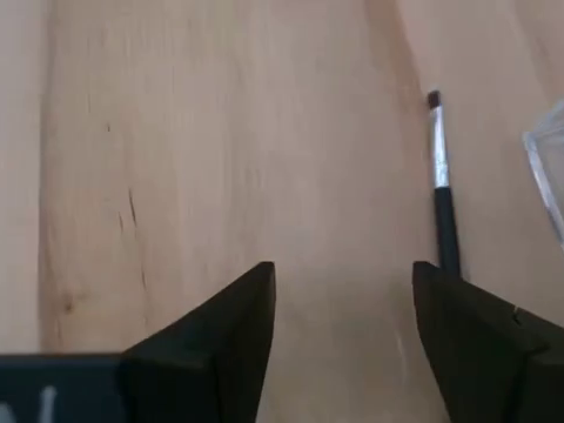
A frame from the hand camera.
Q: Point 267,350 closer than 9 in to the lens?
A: Yes.
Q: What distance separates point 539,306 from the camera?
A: Its depth is about 4.6 in.
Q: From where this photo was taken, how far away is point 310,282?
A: That's 4.9 in.
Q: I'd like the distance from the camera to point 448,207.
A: Estimated at 4.9 in.
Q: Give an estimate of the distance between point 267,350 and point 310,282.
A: Approximately 1.4 in.
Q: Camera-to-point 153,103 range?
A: It's roughly 5.7 in from the lens.
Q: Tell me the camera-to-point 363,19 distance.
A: It's roughly 5.9 in from the lens.
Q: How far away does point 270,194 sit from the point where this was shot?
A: Somewhere near 5.2 in.
